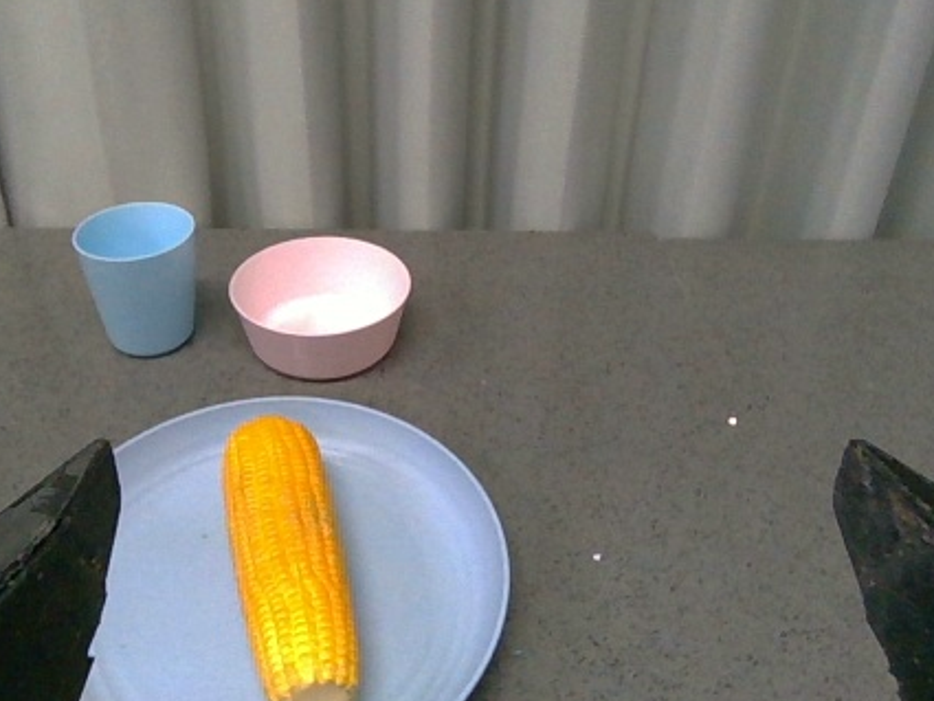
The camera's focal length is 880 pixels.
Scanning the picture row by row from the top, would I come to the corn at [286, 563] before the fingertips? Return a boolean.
False

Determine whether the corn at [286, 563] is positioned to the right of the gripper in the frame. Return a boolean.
False

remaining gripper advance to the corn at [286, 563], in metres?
Approximately 0.186 m

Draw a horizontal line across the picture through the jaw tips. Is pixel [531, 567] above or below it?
Below

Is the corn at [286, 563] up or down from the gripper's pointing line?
Down

